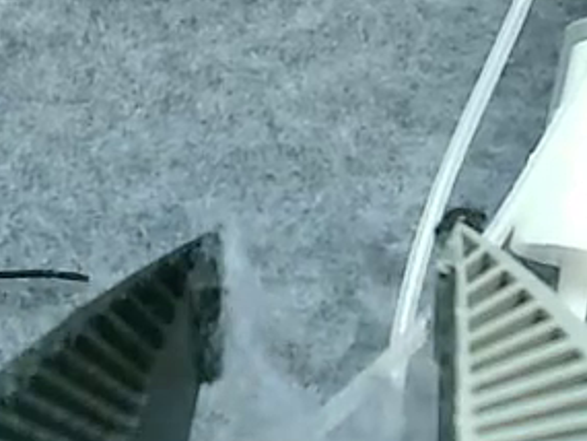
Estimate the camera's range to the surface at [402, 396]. 6.7 inches
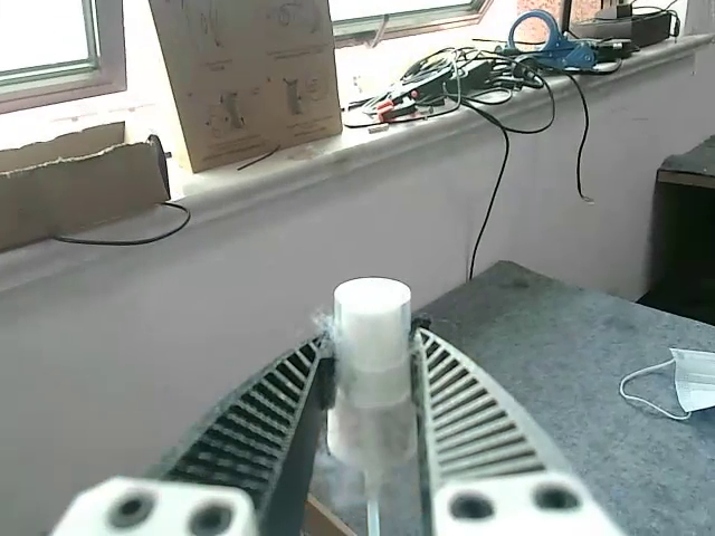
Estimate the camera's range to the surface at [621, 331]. 24.2 inches
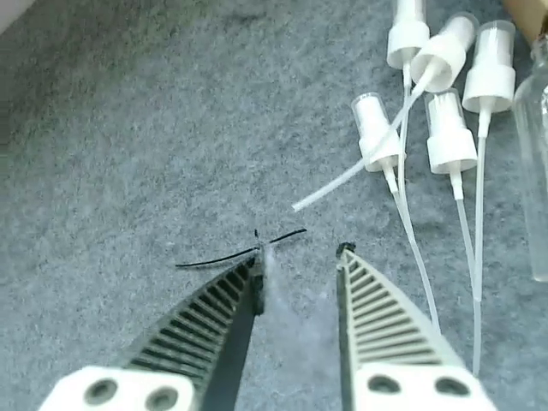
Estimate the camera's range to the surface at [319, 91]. 9.9 inches
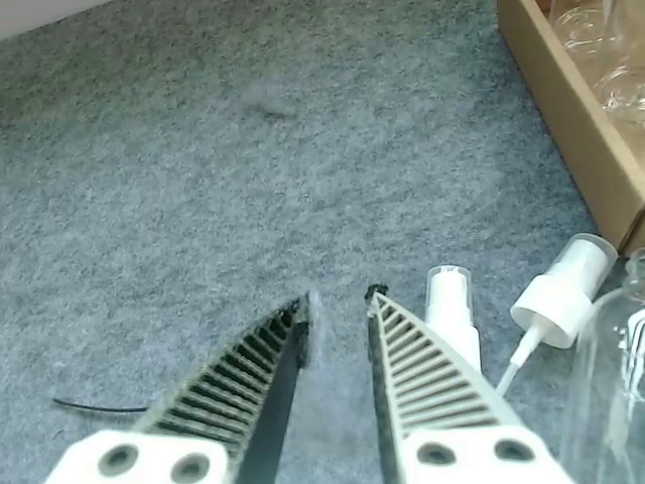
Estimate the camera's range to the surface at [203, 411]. 3.5 inches
